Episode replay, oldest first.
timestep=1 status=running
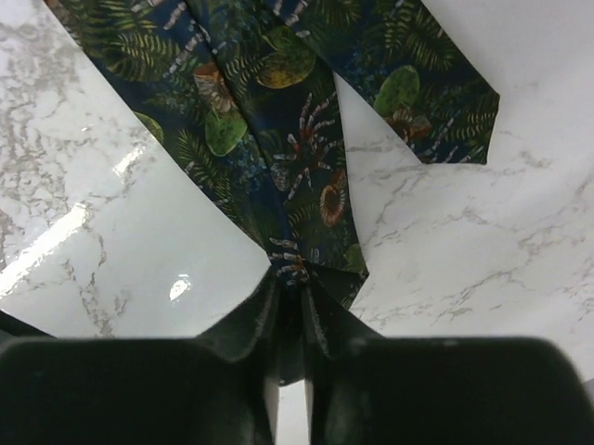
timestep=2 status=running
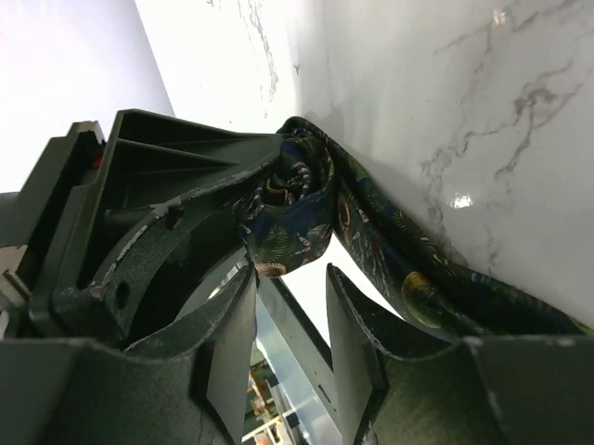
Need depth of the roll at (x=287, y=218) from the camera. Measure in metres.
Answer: 0.147 metres
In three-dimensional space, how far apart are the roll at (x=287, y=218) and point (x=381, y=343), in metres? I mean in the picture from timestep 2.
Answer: 0.081 metres
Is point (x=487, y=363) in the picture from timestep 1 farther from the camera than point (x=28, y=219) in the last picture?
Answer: No
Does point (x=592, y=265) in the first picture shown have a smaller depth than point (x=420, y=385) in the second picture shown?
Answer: No
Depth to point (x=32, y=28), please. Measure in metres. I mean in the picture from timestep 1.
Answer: 0.111 metres
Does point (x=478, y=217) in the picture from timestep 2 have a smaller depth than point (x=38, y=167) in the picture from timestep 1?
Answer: Yes
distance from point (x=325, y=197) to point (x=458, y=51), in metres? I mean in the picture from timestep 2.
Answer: 0.077 metres
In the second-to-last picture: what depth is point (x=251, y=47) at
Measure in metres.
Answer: 0.114 metres
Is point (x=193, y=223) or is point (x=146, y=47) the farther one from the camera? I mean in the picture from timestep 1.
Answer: Point (x=193, y=223)
